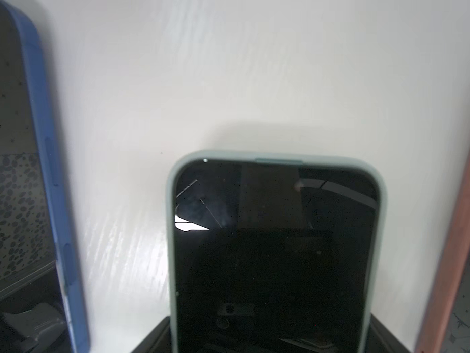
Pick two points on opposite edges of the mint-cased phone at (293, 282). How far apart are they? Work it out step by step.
Real span: about 7.2 cm
Edge pixels: (170, 278), (369, 285)
Span in the image = sqrt((369 - 170)^2 + (285 - 278)^2) = 199 px
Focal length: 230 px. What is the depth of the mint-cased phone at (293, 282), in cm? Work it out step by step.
Distance = focal length * real span / span in the image = 230 * 7.2 / 199 = 8.3 cm
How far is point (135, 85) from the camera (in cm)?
9.3
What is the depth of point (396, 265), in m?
0.106
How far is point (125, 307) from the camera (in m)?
0.106
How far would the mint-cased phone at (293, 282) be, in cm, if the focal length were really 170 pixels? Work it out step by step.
Distance = focal length * real span / span in the image = 170 * 7.2 / 199 = 6.2 cm
